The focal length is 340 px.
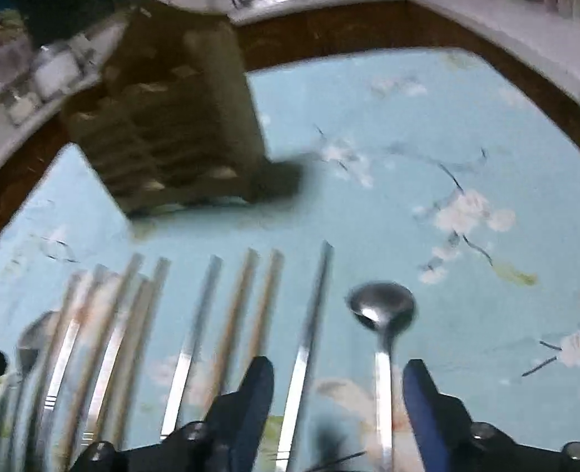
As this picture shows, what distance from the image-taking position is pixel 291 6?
39.52 inches

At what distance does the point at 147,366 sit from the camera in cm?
18.9

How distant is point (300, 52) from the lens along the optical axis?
1125 millimetres

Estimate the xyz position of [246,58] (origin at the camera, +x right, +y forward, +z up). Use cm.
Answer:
(-18.0, 115.4, 66.2)

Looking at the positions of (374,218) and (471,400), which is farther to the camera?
(374,218)

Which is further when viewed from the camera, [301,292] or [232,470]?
[301,292]

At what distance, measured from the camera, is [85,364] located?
0.20 m

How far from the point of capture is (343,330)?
17.3 cm

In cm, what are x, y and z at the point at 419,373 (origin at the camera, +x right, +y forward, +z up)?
(4.2, 10.1, -4.5)

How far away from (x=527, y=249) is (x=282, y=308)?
155 millimetres

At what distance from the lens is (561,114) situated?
28.3 cm

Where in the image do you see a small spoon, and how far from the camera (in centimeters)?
(382, 308), 17.5 centimeters

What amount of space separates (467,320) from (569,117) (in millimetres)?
301

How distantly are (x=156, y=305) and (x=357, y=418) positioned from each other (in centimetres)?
15.4

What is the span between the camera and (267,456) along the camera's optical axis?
136 mm

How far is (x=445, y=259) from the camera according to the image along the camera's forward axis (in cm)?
18.7

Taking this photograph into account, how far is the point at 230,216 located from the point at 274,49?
3.559 feet

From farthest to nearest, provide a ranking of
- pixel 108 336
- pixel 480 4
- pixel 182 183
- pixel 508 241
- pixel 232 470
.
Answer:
1. pixel 480 4
2. pixel 182 183
3. pixel 108 336
4. pixel 508 241
5. pixel 232 470
